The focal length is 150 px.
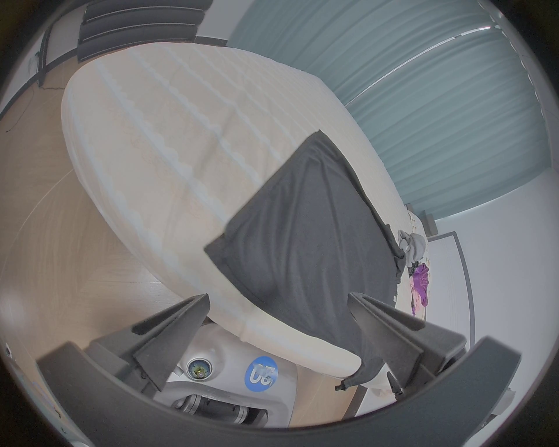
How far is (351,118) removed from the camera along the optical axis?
0.928 metres

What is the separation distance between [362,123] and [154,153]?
168.3cm

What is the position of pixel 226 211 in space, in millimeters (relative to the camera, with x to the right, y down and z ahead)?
(-62, -15, 173)

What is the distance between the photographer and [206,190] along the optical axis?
0.163 meters

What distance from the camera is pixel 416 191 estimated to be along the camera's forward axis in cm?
133.7

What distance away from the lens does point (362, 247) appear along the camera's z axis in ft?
1.107

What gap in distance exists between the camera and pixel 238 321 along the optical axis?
0.485 ft

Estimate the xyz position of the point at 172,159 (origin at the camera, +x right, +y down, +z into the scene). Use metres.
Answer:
(-0.123, -0.074, 0.145)

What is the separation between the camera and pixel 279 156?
256 millimetres

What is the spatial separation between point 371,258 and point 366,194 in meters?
0.244

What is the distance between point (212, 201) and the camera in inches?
6.50

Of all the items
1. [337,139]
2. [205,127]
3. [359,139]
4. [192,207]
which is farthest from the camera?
[359,139]

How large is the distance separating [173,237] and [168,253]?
0.017 meters

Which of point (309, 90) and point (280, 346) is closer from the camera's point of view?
point (280, 346)

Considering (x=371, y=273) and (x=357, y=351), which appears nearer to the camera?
(x=357, y=351)

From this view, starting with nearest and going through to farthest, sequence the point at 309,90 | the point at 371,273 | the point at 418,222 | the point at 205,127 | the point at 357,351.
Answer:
the point at 205,127
the point at 357,351
the point at 371,273
the point at 309,90
the point at 418,222

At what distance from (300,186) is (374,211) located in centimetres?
33.7

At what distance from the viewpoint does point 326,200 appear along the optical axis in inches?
11.53

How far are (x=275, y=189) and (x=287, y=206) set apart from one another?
1.21 inches

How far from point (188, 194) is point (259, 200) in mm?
89

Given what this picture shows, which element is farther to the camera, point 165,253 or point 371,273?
point 371,273

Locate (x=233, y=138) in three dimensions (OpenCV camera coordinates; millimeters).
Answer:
(-70, -130, 206)

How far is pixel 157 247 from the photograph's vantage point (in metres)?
0.125
